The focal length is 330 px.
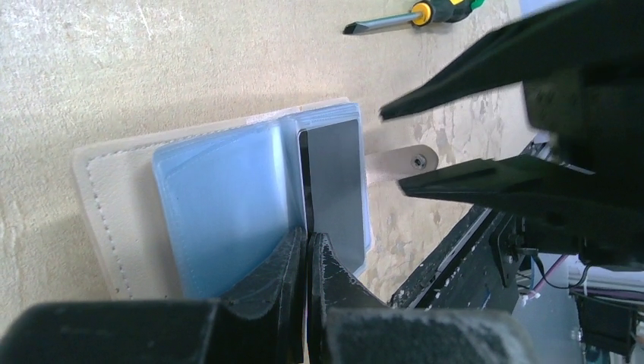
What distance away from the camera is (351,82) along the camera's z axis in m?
0.224

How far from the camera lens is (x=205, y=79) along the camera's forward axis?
15.0 cm

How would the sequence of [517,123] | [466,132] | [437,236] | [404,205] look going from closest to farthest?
[404,205] < [437,236] < [466,132] < [517,123]

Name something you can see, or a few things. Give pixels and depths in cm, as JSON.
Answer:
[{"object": "screwdriver", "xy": [414, 15], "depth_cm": 27.2}]

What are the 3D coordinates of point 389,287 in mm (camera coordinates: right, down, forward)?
(46, 77, 242)

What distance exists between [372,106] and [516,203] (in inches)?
4.92

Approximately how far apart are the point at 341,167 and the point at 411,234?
0.130 metres

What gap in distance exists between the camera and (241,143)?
0.129 m

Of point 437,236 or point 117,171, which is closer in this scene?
point 117,171

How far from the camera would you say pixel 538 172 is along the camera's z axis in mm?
150

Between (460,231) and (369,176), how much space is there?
0.166m

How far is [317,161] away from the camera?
15.0 cm

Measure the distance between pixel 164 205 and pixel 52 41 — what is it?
0.224 ft

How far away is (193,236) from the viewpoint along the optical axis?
0.388ft

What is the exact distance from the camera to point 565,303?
645 millimetres

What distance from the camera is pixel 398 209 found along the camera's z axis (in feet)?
0.844

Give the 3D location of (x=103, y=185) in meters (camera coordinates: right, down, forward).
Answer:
(-0.082, 0.000, 0.119)

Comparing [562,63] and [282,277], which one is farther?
[562,63]
